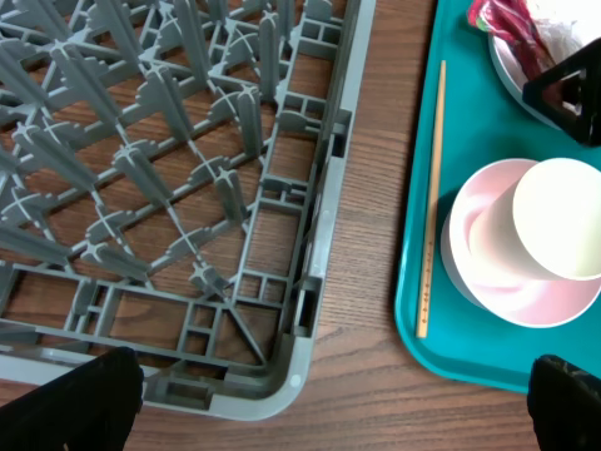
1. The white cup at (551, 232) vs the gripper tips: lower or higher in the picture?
Higher
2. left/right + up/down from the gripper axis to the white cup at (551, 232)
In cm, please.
12.8 centimeters right and 3.6 centimeters down
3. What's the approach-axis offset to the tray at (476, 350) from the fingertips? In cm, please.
About 16.3 centimeters
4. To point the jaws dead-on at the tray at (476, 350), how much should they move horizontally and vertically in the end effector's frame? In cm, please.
10.6 centimeters right and 14.6 centimeters down
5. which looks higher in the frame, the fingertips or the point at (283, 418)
The fingertips
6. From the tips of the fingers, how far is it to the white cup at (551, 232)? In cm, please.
About 19.5 centimeters
